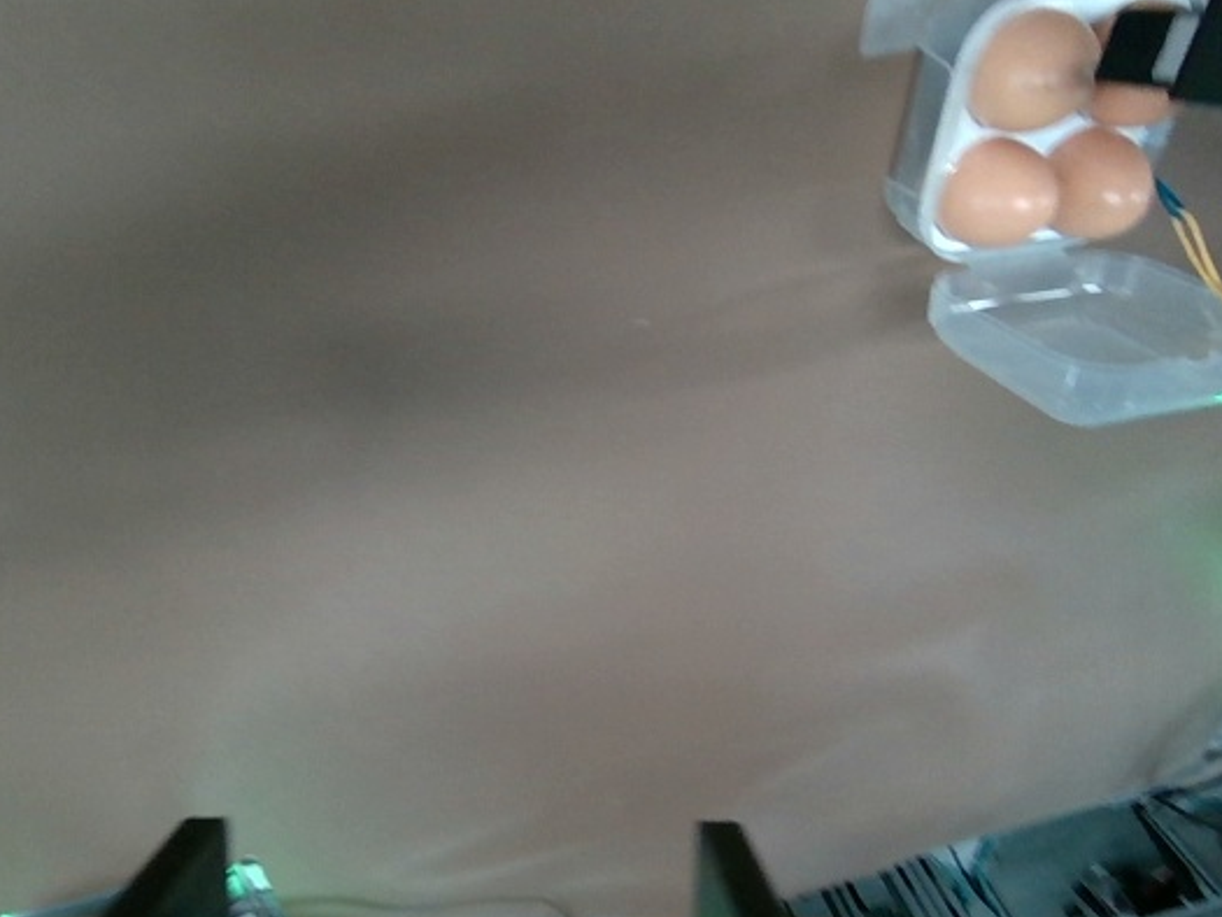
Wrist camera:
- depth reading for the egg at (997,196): 35cm
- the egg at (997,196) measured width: 4cm
